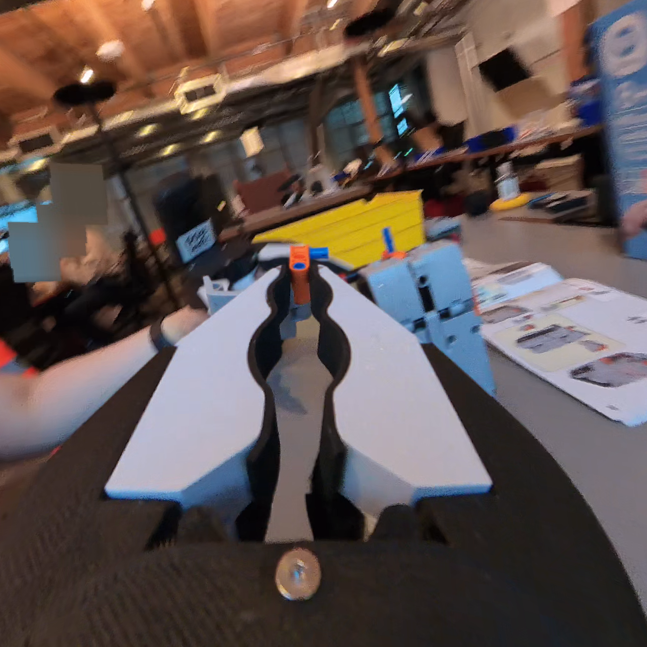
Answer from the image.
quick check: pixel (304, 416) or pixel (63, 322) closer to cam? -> The nearer to the camera, of pixel (304, 416) and pixel (63, 322), is pixel (304, 416).
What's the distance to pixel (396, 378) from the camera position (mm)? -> In this image, the depth of pixel (396, 378) is roughly 87 mm.
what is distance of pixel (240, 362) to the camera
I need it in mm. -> Looking through the camera, pixel (240, 362) is about 90 mm away.
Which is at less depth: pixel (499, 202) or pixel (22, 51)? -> Depth-wise, of pixel (499, 202) and pixel (22, 51), the nearer is pixel (499, 202).
